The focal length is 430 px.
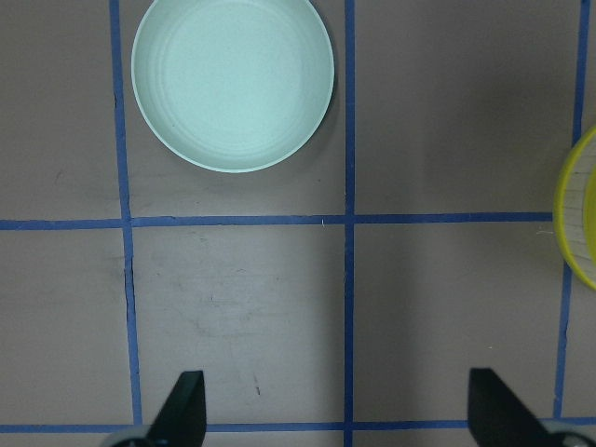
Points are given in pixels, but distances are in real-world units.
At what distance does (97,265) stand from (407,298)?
34.4 cm

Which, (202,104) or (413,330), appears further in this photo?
(413,330)

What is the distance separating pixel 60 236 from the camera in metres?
0.468

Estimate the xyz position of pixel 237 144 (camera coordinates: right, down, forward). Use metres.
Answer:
(-0.068, -0.082, 0.455)

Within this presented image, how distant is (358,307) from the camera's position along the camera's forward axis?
0.479m

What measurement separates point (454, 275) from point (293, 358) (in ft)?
0.664

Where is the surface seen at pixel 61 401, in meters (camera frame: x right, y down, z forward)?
(-0.275, 0.205, 0.491)

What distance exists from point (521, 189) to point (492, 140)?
0.063 m

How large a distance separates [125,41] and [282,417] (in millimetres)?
444

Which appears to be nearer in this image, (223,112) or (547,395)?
(223,112)

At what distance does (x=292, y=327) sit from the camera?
1.581 feet

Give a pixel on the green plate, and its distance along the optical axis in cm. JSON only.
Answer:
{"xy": [232, 83], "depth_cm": 44.8}

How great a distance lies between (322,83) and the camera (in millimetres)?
436

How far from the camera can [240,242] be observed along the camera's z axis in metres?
0.470

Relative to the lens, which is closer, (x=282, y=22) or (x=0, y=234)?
(x=282, y=22)

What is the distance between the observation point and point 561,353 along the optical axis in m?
0.487

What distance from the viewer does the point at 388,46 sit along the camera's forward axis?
44.7cm

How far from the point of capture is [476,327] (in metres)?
0.483
